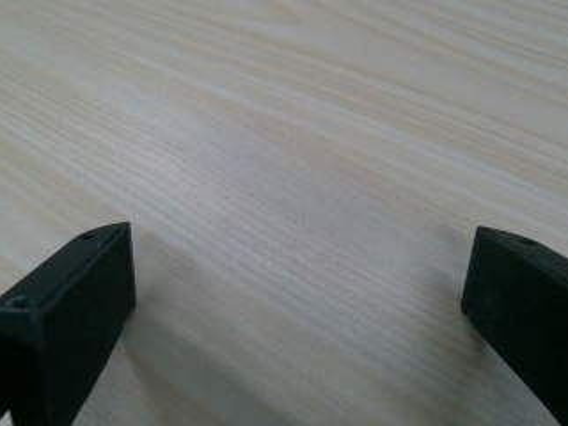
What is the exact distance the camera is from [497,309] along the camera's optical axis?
0.080 metres

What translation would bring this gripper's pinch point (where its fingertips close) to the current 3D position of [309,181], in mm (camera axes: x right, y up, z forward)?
(6, 16, 7)

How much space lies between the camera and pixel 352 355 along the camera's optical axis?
0.097 meters

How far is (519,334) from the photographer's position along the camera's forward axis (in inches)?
2.91

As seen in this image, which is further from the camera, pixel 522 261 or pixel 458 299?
pixel 458 299

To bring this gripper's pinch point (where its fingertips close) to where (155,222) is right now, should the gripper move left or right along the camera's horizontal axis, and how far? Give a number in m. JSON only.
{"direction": "left", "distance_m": 0.039}

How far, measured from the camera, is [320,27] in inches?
6.05

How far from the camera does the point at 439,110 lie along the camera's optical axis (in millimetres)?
136

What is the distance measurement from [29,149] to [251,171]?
2.87 inches

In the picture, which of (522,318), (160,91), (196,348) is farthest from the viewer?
(160,91)

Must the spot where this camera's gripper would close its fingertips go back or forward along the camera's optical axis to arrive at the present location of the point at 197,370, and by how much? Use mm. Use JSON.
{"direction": "back", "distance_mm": 20}

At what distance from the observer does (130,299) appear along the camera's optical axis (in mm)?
95

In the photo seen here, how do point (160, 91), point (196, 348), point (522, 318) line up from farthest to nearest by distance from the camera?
point (160, 91), point (196, 348), point (522, 318)

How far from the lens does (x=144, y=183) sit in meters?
0.117

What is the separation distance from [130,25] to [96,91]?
0.036 metres

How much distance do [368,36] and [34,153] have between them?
0.421 feet

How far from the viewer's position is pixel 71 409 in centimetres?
6.2

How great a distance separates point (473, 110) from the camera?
0.448 feet

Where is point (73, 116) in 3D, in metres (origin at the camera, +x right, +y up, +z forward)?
(-0.072, 0.033, 0.127)

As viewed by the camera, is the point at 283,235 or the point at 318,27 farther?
the point at 318,27

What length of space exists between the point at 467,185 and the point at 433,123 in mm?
25

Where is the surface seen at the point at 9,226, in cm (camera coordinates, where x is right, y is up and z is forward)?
(-8.0, -0.4, 10.7)

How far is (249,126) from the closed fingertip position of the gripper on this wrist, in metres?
0.041

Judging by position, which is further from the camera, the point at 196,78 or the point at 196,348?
the point at 196,78

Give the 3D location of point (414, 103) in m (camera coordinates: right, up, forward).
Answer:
(0.045, 0.038, 0.137)

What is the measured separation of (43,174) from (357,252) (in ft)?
0.325

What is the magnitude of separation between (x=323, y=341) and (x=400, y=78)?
98 mm
